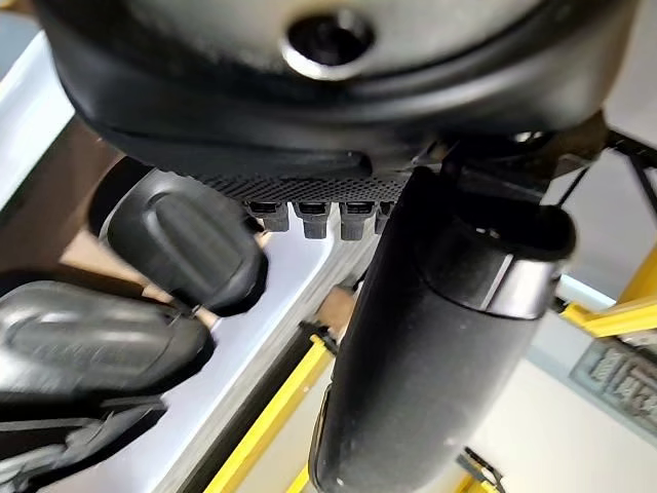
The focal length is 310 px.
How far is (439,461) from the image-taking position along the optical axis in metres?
0.07

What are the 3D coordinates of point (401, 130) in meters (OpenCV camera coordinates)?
(0.009, -0.021, 0.049)

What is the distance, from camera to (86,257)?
26.3 cm

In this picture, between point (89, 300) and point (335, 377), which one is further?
point (89, 300)

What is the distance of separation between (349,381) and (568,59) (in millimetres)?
66

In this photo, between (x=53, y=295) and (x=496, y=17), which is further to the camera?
(x=53, y=295)

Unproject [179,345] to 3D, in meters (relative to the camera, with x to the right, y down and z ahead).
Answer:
(-0.206, 0.106, 0.387)

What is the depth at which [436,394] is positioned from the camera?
6.1cm

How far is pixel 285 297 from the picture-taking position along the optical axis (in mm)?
484

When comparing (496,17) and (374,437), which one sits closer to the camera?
(496,17)

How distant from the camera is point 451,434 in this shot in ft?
0.22

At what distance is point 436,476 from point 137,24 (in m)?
0.10

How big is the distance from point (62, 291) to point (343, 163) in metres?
0.29

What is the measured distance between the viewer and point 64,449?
0.32m

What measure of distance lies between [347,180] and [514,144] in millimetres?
39

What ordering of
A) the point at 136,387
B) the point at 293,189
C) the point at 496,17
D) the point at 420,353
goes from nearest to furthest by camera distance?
the point at 496,17 < the point at 420,353 < the point at 293,189 < the point at 136,387

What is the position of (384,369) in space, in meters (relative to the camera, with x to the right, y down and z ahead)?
(0.008, 0.022, 0.062)

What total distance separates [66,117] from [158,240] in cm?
16.3

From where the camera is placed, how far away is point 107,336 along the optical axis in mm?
292

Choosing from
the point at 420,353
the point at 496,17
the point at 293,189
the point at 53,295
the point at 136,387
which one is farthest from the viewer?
the point at 136,387

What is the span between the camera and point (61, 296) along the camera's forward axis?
0.789ft

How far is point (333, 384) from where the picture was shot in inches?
3.01

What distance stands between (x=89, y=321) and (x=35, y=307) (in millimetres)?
48
